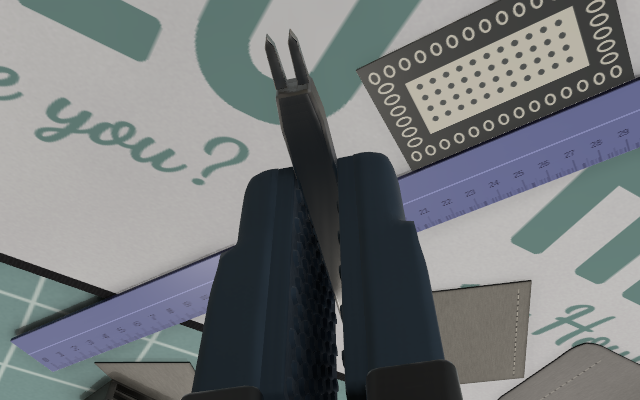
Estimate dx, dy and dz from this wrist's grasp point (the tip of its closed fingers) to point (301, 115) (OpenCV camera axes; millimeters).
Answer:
(-7, -21, -23)

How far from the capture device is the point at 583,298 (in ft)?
0.949

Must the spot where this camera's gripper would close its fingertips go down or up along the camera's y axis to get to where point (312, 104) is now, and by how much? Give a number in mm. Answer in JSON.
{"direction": "up", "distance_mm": 23}

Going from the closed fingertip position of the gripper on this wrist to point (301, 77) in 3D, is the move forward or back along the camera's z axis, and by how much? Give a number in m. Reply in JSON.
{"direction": "back", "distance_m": 0.025}

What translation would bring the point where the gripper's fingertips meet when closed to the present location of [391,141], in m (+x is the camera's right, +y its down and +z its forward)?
(0.024, -0.029, 0.101)

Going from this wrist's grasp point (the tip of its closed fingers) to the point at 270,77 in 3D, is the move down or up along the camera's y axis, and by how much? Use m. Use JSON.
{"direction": "up", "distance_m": 0.050}

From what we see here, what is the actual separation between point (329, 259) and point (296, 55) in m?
0.047

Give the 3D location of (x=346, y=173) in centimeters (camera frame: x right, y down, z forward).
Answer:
(0.5, -0.5, 11.4)

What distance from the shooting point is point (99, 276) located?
0.279m

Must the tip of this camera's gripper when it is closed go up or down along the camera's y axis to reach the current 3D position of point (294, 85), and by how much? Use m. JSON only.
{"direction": "up", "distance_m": 0.027}

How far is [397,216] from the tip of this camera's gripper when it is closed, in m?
0.031

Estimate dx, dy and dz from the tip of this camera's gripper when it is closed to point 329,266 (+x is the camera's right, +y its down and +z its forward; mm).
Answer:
(-1, 8, 1)

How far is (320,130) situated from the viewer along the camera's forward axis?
0.110m

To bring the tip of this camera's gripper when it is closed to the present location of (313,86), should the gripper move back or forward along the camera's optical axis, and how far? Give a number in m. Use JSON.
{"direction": "back", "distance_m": 0.023}

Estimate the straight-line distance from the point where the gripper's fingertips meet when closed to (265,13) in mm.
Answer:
99

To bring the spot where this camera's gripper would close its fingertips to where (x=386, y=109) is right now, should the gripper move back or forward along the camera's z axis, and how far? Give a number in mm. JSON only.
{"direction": "forward", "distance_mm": 91}

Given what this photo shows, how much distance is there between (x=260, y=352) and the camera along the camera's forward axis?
8.5 cm

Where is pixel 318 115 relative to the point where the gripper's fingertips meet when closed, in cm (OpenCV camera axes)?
(-0.4, -2.1, -2.3)
